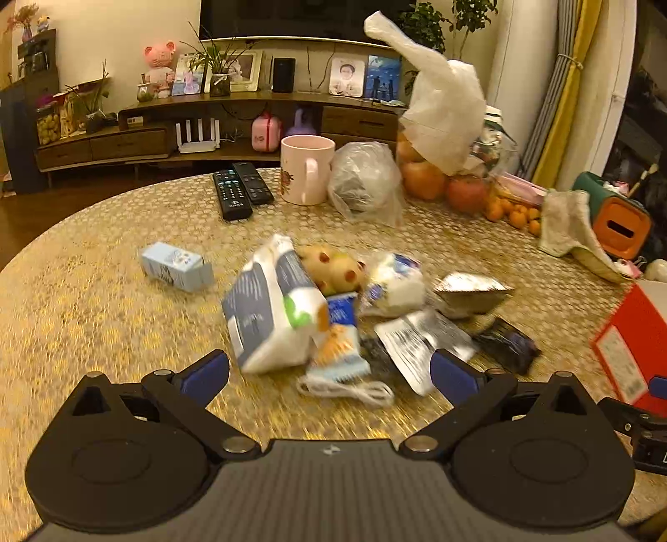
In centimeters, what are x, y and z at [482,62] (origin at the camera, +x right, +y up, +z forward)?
(87.3, 123.9, 131.9)

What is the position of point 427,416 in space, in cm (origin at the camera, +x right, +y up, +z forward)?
(7.9, -11.3, 22.8)

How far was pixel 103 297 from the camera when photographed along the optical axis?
0.284 meters

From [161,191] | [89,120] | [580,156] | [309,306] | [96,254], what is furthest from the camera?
[89,120]

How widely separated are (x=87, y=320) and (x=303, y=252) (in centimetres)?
24.7

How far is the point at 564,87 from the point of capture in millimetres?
1009

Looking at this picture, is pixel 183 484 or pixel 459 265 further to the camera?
pixel 459 265

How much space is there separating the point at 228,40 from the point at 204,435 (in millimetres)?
1958

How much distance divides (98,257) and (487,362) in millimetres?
483

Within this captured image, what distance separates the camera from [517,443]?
2.05 inches

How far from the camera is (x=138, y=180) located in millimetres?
1539

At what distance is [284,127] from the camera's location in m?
1.556

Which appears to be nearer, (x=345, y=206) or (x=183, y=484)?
(x=183, y=484)

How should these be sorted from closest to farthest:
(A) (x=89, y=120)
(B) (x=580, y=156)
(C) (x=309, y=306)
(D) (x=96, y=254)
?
1. (C) (x=309, y=306)
2. (D) (x=96, y=254)
3. (B) (x=580, y=156)
4. (A) (x=89, y=120)

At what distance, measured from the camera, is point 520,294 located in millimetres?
364

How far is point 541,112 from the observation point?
119.6 centimetres

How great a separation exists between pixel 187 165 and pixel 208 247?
1540 millimetres

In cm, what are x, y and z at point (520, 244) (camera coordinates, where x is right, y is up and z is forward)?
(33.5, 5.9, 47.4)

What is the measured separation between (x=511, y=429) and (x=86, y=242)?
0.508 m

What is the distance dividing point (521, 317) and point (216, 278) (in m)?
0.364

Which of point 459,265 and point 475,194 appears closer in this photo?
point 459,265

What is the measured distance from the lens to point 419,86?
40.8 centimetres

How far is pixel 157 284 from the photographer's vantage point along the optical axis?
31.1cm
